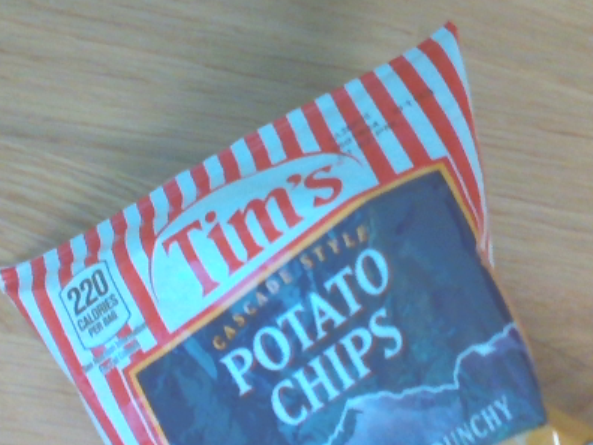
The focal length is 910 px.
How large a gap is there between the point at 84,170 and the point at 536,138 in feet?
0.442

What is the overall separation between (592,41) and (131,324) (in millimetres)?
165

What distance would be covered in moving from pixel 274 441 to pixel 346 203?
2.27 inches

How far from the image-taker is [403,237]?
21.1 cm

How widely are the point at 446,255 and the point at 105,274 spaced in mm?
86

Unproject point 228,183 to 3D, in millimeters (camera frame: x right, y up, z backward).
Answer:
(-17, 10, -230)

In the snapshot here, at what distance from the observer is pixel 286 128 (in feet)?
0.764

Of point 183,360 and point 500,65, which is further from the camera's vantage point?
point 500,65

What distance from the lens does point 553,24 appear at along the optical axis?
0.930 feet

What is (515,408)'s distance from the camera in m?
0.205

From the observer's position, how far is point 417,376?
0.208 meters

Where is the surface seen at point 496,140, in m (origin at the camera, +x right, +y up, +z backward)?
(0.060, 0.025, -0.275)

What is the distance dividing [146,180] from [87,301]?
45 mm

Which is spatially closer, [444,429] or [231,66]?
[444,429]

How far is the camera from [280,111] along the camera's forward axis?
270mm

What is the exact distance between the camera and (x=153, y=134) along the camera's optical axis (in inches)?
10.40

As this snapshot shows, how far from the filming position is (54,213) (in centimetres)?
25.7

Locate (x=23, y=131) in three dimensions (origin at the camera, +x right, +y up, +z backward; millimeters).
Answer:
(-79, 26, -260)

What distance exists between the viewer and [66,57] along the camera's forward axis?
0.265m

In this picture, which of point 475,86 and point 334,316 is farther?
point 475,86

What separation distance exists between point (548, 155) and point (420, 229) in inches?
3.28
